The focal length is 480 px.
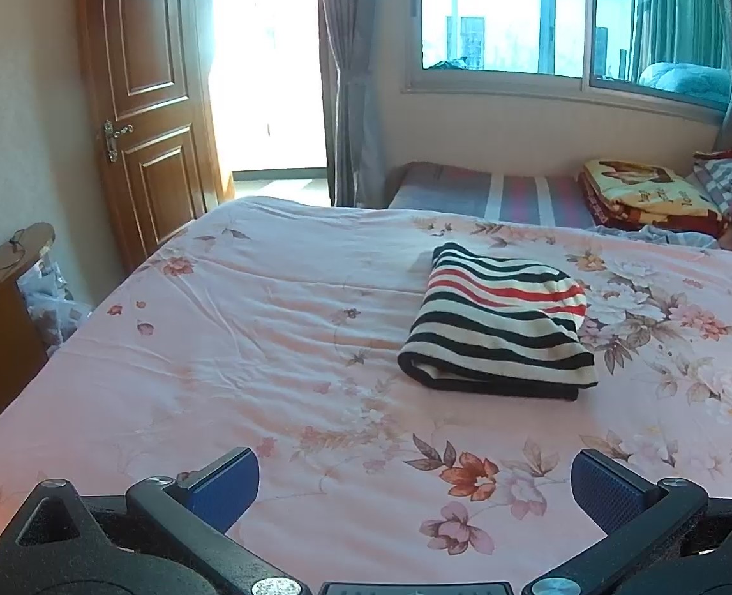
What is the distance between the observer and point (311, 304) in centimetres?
68.7

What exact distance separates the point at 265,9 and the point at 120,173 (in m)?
2.10

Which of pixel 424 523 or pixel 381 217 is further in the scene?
pixel 381 217

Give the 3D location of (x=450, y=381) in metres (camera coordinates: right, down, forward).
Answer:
(0.093, 0.093, 0.518)

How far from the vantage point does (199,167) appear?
2.51 metres

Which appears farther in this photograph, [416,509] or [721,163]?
[721,163]

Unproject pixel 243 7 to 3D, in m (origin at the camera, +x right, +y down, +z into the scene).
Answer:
(-0.978, -2.200, 3.071)

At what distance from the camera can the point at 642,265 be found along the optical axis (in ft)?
2.41

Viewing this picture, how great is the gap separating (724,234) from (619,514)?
1.81 meters

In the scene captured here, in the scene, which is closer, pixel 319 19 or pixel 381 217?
pixel 381 217

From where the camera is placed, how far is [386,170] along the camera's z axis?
230.3 centimetres

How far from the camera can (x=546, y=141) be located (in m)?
2.03

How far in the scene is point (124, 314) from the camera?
2.115 ft

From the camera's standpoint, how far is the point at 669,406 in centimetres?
45.4

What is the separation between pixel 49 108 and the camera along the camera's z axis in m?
1.60

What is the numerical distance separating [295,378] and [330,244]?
1.152 ft

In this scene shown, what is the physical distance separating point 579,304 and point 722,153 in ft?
5.74
